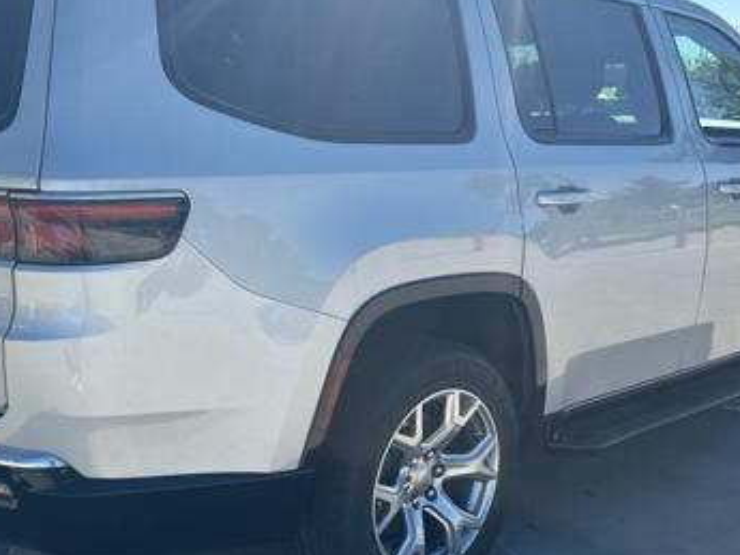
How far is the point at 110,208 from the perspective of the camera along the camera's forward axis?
2.26 metres

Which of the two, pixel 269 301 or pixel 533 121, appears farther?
pixel 533 121

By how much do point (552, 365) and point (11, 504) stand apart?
189cm

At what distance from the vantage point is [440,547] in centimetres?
327

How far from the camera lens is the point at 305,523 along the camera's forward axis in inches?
111

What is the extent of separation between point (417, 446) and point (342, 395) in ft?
1.23

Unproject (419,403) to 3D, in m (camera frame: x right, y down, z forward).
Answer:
(0.15, 0.39, 3.02)

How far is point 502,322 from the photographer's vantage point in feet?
10.9

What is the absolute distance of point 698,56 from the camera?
4364 millimetres

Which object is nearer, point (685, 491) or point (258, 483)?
point (258, 483)

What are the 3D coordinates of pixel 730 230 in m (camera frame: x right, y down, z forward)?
(1.50, -0.19, 4.22)

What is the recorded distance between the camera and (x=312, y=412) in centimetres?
269

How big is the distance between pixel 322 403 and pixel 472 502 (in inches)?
34.1

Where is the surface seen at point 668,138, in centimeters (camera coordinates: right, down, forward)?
(117, -54, 397)

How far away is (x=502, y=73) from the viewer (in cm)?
329

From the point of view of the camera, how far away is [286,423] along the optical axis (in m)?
2.63

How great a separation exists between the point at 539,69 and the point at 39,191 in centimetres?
191

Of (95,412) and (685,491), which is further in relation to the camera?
(685,491)

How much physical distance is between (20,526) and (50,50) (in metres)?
1.18

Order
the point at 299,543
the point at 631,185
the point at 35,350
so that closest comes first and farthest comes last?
1. the point at 35,350
2. the point at 299,543
3. the point at 631,185

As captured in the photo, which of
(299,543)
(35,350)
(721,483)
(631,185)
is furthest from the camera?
(721,483)

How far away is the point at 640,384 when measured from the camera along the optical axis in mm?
3990

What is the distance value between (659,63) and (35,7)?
8.58 feet
